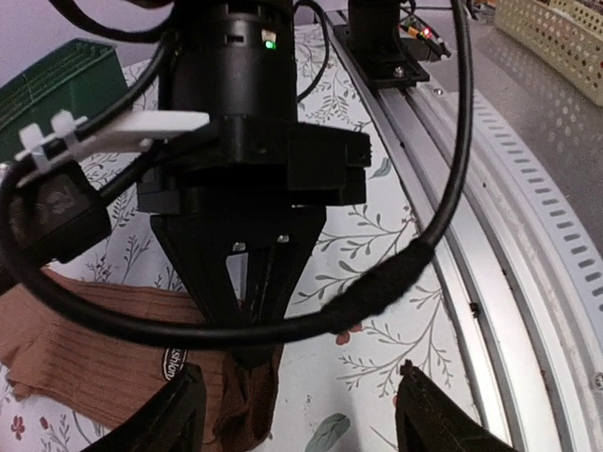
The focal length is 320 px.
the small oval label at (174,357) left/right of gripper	left
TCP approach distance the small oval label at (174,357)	4.2 centimetres
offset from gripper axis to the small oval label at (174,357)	left 6.5 centimetres; down 4.1 centimetres
